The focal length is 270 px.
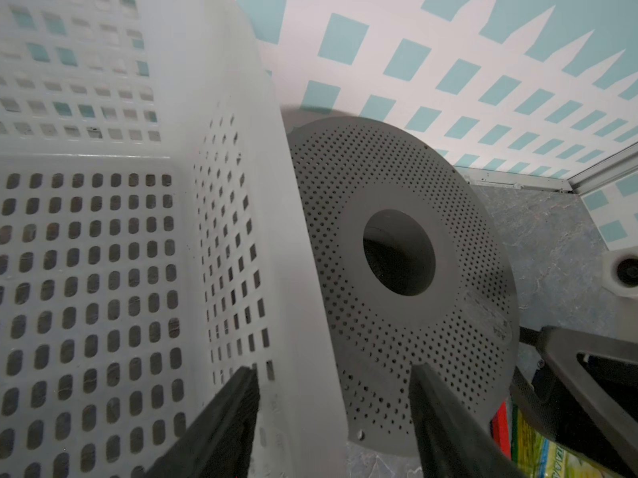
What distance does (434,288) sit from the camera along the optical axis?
0.17 meters

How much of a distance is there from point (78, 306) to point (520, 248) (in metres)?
0.43

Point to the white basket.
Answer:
(67, 249)

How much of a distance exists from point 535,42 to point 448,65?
7.6 centimetres

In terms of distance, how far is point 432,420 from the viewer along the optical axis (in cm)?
6.8

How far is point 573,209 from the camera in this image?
41.2cm

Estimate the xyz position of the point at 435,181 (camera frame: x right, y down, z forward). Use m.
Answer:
(0.092, -0.043, 0.206)

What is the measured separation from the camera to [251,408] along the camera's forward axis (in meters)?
0.08

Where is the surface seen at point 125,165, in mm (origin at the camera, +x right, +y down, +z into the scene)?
(-130, -47, 186)

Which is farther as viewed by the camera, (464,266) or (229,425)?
(464,266)

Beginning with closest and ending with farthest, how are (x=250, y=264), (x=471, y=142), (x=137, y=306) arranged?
(x=250, y=264) → (x=137, y=306) → (x=471, y=142)

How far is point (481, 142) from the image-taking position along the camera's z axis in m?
0.34

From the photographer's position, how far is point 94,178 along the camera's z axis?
17.7 cm

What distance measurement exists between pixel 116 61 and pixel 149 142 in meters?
0.05

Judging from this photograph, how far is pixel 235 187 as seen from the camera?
0.393ft

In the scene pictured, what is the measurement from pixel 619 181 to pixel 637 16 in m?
0.36

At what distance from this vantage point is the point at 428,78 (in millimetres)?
237

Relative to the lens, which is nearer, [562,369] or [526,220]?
[562,369]
